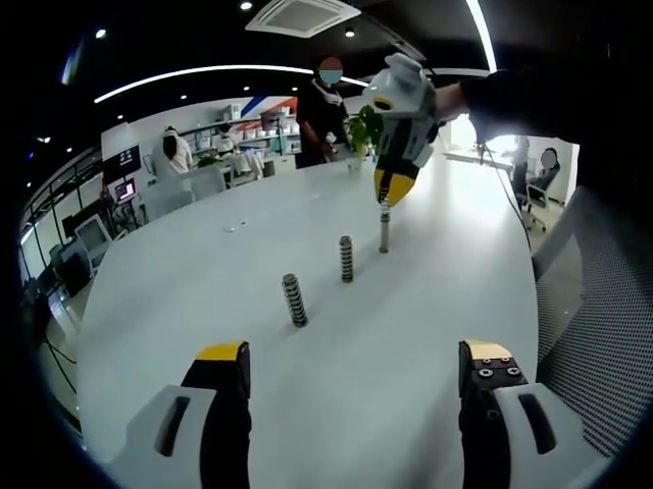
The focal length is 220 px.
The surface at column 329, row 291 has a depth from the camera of 25.1 cm.
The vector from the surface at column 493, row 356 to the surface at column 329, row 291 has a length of 19.7 cm.
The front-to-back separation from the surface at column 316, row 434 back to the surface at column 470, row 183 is 67.3 cm.
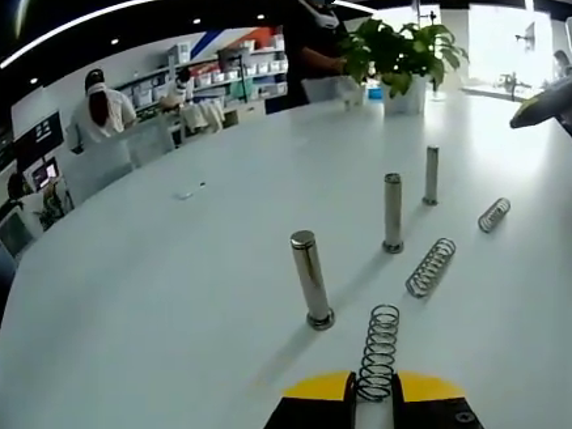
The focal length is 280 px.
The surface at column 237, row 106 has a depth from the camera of 267.3 cm.
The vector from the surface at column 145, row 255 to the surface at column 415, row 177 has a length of 33.3 cm.
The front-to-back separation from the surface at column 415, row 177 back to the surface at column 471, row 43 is 257.9 cm.
